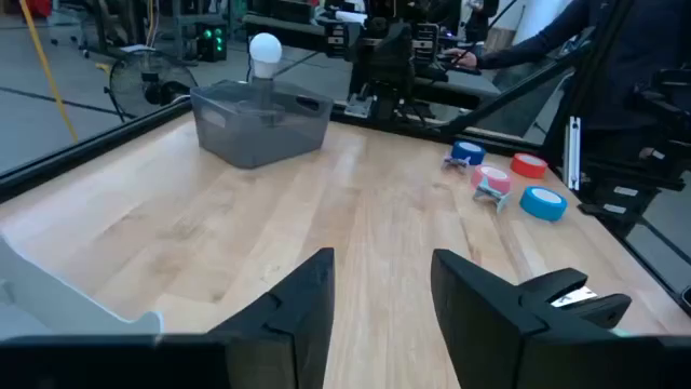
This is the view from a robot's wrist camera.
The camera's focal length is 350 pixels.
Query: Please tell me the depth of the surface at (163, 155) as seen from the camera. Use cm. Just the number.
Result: 49
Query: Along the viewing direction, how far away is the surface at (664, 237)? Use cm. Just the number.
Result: 220
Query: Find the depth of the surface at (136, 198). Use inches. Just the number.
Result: 15
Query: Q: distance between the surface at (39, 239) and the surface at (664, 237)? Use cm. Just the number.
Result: 297
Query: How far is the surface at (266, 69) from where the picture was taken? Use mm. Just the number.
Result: 645
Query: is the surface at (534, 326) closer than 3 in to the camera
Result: yep
